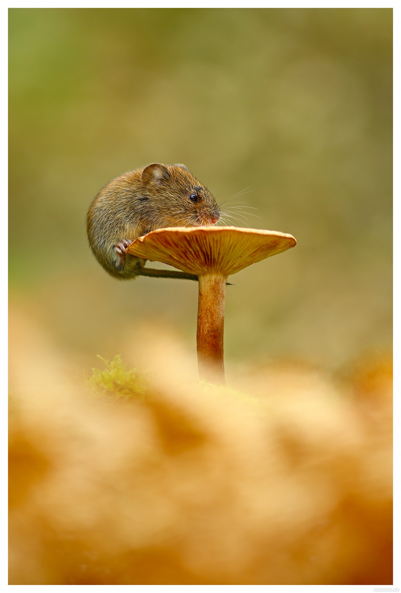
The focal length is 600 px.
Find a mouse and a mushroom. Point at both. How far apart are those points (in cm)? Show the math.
Mouse: at (145, 214), depth ≈ 21.7 cm
Mushroom: at (211, 274), depth ≈ 19.9 cm
Difference across the image ≈ 3.2 cm
Depth difference = 21.7 - 19.9 = 1.8 cm
Straight-line distance = √(difference across the image² + depth difference²) = √(3.2² + 1.8²) = 3.7 cm
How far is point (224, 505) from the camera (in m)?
0.124
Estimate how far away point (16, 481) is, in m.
0.125
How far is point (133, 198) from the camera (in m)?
0.217
